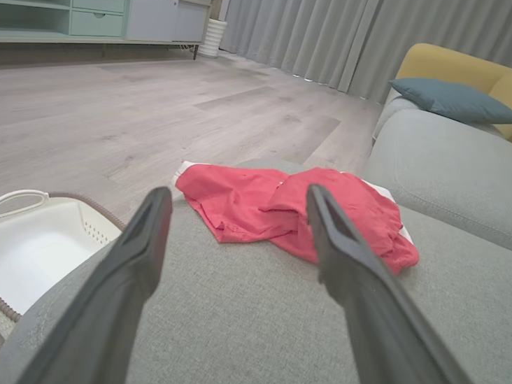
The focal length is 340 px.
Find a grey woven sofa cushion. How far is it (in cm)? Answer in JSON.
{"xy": [458, 173], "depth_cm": 77.7}
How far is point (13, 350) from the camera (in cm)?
23.5
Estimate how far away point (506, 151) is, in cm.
117.3
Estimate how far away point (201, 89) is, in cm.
226.1
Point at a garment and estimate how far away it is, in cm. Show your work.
Position in the image: (247, 201)
Edge pixels: (292, 253), (303, 172)
Apparent size = √((303 - 292)² + (253 - 172)²) = 82 px
Real size ≈ 9.1 cm
Depth = focal length · real size / apparent size = 340 · 9.1 / 82 = 37.7 cm
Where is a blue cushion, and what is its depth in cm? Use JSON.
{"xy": [458, 101], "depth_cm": 160.0}
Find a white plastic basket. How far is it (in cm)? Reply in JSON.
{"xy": [23, 245], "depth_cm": 61.4}
